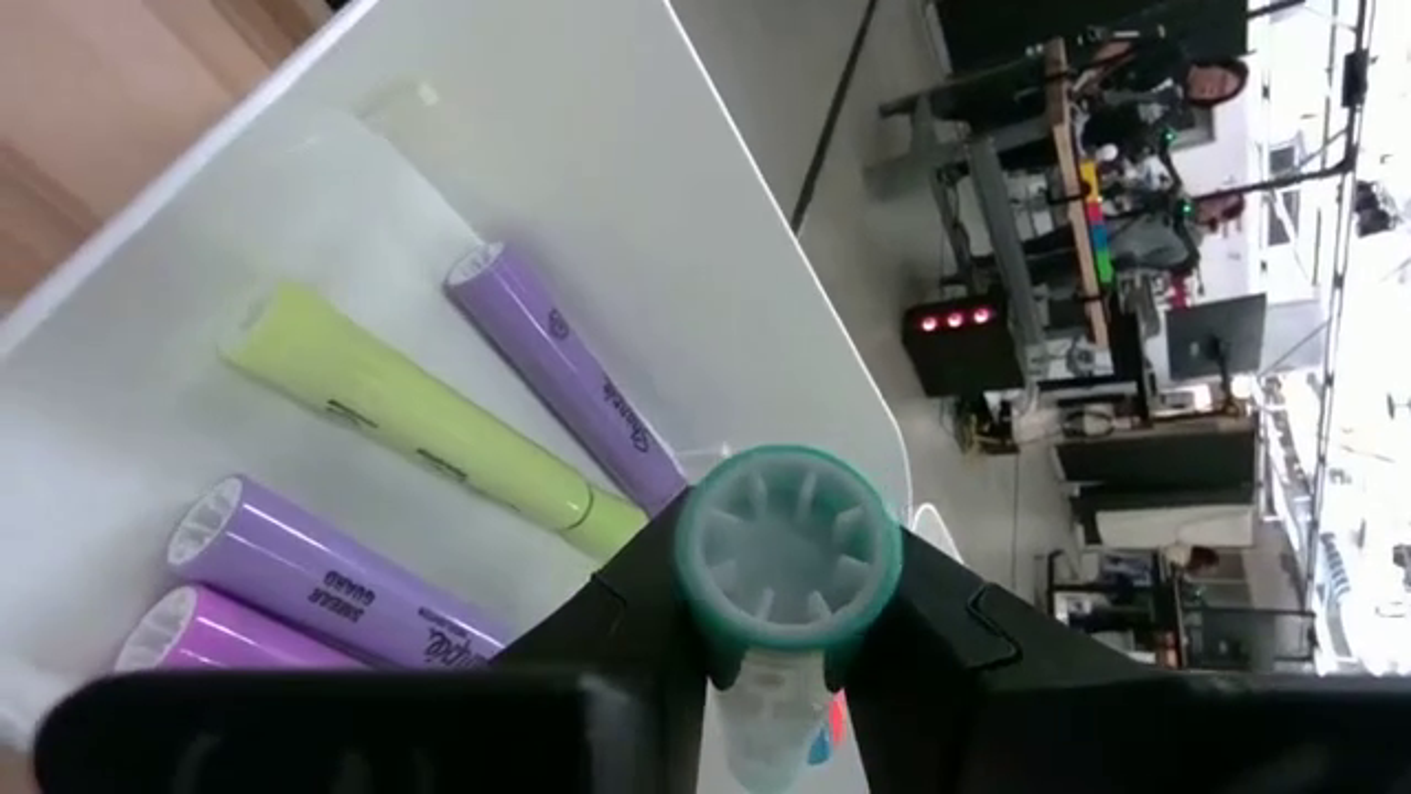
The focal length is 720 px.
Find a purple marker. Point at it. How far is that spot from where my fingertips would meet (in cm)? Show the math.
Where the fingertips would meet: pixel (776, 528), depth ≈ 11.0 cm
Purple marker: pixel (252, 548), depth ≈ 12.0 cm
Forward = object depth - fingertip depth = 12.0 - 11.0 = 1.0 cm
Right of the fingertips ≈ -8.7 cm
Down from the fingertips ≈ 0.5 cm
Total distance = √(forward² + right² + down²) = √(1.0² + (-8.7)² + 0.5²) = 8.8 cm
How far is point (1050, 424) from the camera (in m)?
4.167
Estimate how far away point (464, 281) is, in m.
0.169
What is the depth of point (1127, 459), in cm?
441.9
